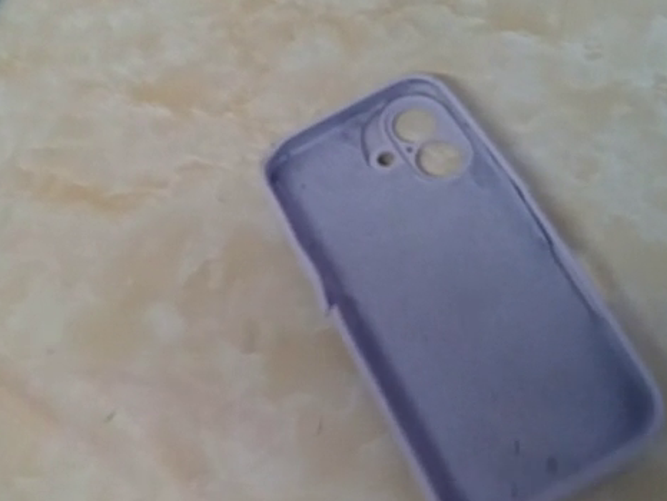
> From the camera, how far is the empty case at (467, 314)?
23.1cm
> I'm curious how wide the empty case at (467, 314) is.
7.6cm
